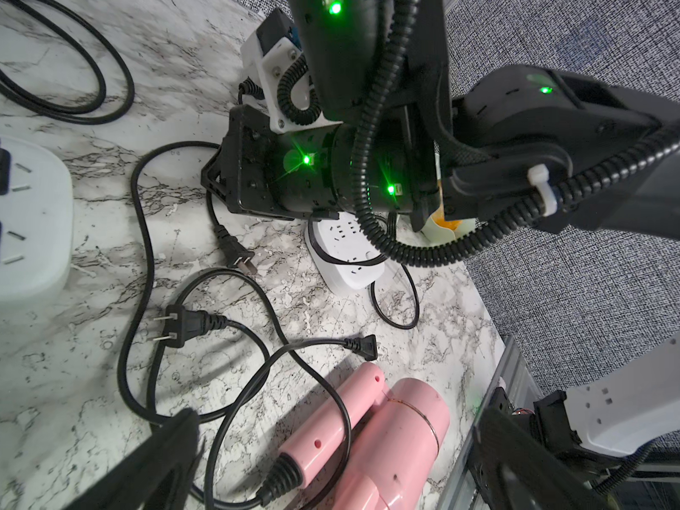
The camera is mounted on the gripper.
### Relative to the power strip near (x=17, y=271), does the gripper go away from or toward it when sliding slightly left in the camera's view?
[1] away from
[2] toward
[2]

### Should I tell a person facing the camera to turn to their right from the power strip near (x=17, y=271) to find the black plug near (x=187, y=324)?
[1] no
[2] yes
[1]

### If the camera turned away from the black plug near (x=187, y=324) by mistake, from which edge of the view would the black plug near (x=187, y=324) leave, right or left?
[1] left
[2] right
[1]

